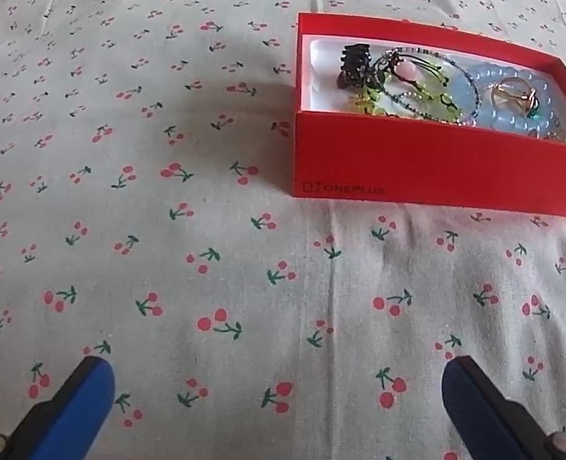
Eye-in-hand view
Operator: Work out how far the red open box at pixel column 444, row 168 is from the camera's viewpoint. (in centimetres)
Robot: About 17.3 centimetres from the camera.
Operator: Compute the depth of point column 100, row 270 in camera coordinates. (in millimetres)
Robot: 173 millimetres from the camera.
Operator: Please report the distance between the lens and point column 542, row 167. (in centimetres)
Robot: I'd estimate 16.4 centimetres.
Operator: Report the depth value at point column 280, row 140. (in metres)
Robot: 0.217 metres.
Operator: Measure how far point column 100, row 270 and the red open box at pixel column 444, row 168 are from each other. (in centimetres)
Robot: 17.1 centimetres or so.
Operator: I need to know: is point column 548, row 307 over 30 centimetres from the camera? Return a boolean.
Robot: false
